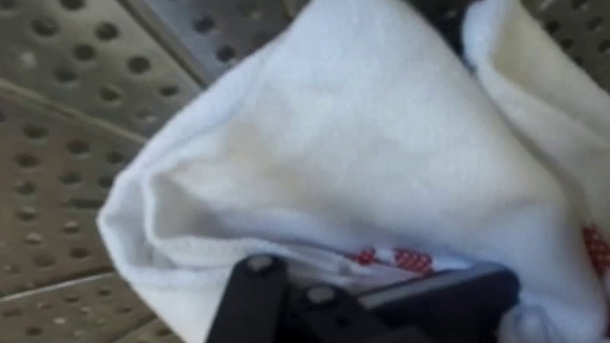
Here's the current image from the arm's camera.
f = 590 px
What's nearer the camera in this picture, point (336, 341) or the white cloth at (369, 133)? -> point (336, 341)
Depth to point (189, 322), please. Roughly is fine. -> 145 mm
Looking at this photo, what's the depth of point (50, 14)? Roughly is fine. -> 119 mm
